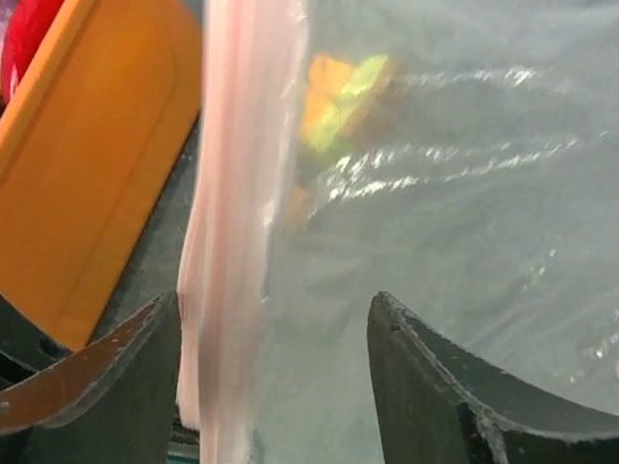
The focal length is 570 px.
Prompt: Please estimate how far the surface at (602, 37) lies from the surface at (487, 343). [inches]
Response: 8.1 in

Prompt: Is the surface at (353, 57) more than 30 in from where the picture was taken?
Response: No

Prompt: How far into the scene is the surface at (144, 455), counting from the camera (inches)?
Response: 4.1 in

